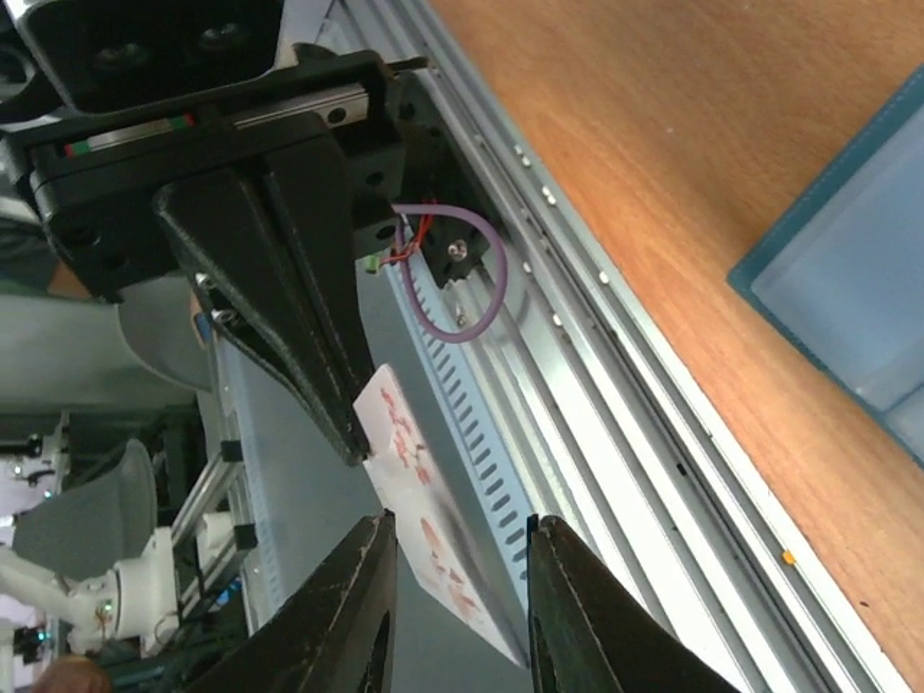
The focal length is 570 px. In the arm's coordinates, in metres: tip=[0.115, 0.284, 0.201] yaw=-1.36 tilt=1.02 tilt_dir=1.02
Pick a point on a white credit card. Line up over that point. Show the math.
White credit card: at (435, 537)
Going straight down, the gripper lands at: (848, 487)
Gap right in the image ≈ -0.018 m
Gap up in the image ≈ -0.002 m
Image right, in the arm's axes = (cos(yaw), sin(yaw)) = (cos(-1.36), sin(-1.36)) = (0.209, -0.978)
Image up, in the arm's axes = (-sin(yaw), cos(yaw)) = (0.978, 0.209)
Move = gap right × image right + gap up × image up = -0.018 × (0.209, -0.978) + (-0.002) × (0.978, 0.209) = (-0.006, 0.017) m
Target = tip + move = (0.115, 0.284) + (-0.006, 0.017) = (0.109, 0.301) m
Distance to move = √((-0.006)² + 0.017²) = 0.018 m
Already lined up (within 0.02 m)? 0.018 < 0.02, so yes
